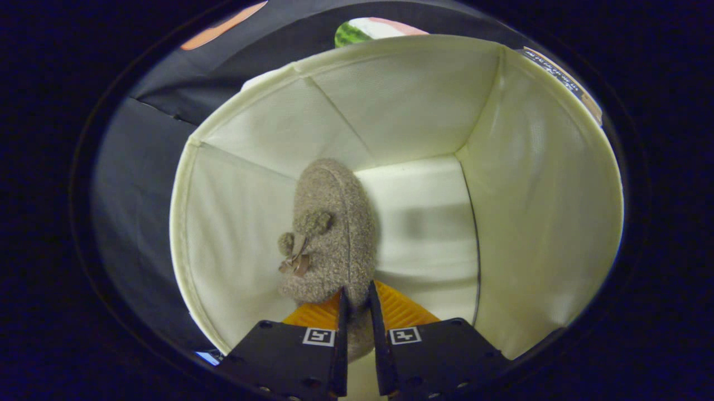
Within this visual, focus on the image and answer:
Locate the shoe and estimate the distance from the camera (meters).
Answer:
(334, 234), 0.136 meters

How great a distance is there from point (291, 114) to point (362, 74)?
0.051m

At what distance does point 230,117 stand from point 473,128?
0.180 metres

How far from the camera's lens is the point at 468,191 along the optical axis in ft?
0.555

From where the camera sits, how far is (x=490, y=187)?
119mm

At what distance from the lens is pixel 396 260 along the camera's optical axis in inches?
7.01

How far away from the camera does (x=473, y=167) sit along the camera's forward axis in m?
0.143

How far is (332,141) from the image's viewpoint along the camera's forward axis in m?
0.133

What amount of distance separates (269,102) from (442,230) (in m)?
0.190

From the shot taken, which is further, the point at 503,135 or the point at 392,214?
the point at 392,214

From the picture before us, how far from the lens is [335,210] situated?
0.143m

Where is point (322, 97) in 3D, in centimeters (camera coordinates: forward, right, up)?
(8.0, -2.2, 6.7)

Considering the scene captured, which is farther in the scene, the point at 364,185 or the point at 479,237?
the point at 364,185

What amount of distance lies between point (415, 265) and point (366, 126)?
157mm

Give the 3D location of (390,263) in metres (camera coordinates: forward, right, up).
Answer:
(0.179, 0.029, -0.072)

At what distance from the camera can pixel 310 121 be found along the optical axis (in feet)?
0.331

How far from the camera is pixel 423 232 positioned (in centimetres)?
17.6

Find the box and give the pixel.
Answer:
(546,183)

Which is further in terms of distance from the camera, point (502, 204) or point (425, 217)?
point (425, 217)
